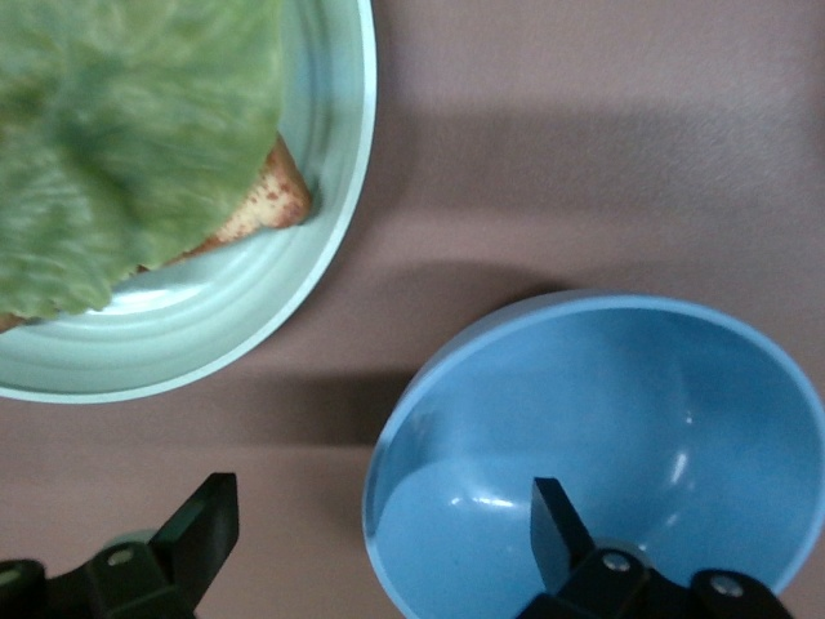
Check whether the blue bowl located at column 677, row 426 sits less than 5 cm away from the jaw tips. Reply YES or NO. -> NO.
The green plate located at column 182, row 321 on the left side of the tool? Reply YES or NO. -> YES.
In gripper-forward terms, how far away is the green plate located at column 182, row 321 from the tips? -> 1.4 cm.
